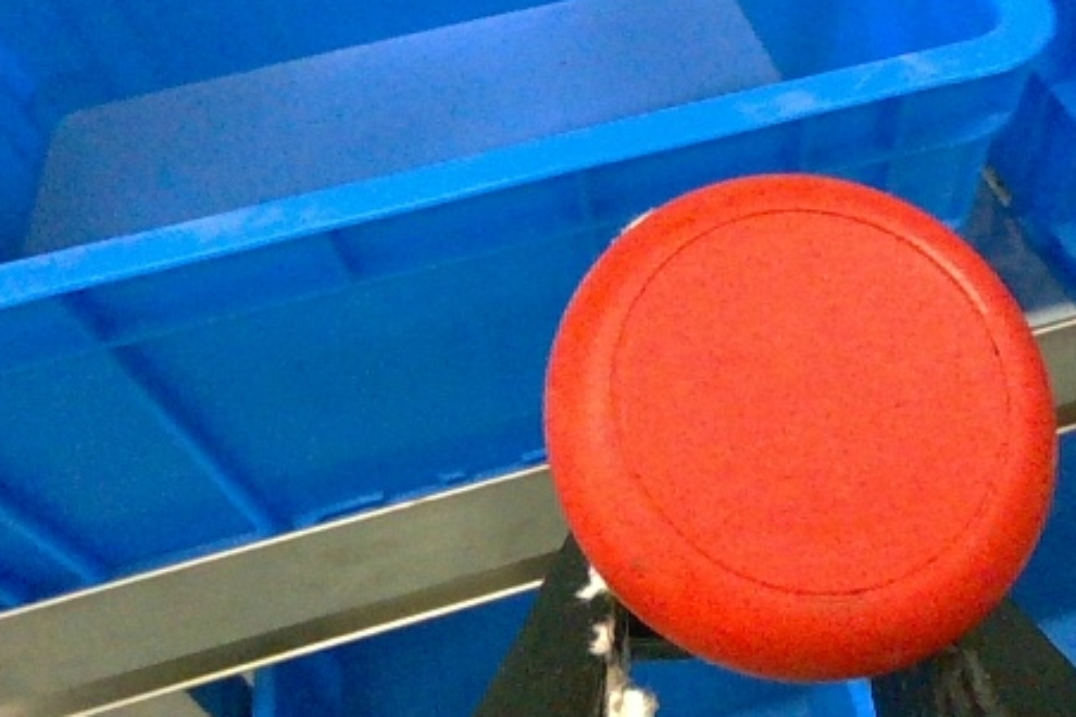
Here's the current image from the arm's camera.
Input: teleop here, will the red round-capped push button fit between the pads at 0.07 m open?
Output: Yes.
